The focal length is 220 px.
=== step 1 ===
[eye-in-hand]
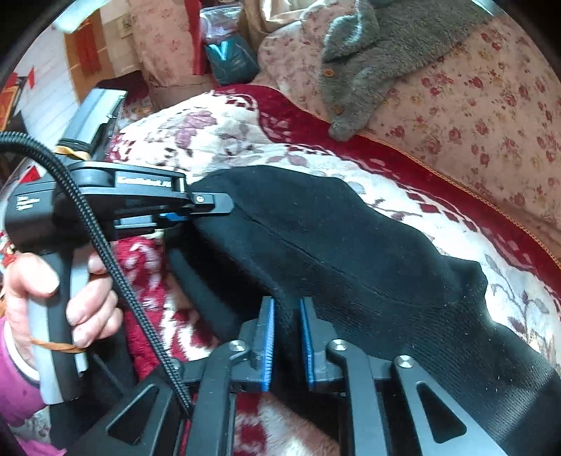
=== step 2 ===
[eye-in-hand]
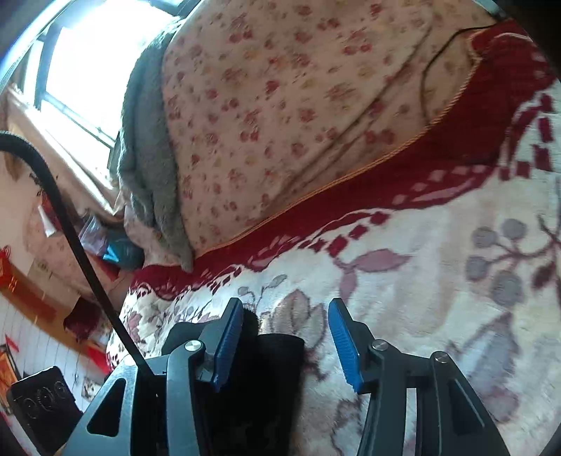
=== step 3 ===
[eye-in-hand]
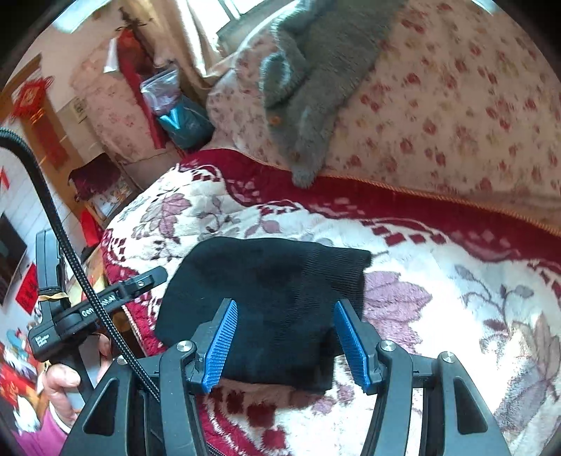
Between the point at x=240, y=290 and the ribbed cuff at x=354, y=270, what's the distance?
125 millimetres
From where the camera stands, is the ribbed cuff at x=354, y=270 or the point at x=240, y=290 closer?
the ribbed cuff at x=354, y=270
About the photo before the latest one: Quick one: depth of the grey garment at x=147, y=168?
532 millimetres
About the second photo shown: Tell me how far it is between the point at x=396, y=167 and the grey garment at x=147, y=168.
646 millimetres
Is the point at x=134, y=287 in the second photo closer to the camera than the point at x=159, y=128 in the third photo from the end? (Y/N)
N
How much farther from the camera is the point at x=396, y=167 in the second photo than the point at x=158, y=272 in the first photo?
64 millimetres
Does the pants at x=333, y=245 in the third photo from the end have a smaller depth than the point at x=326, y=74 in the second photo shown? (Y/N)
Y
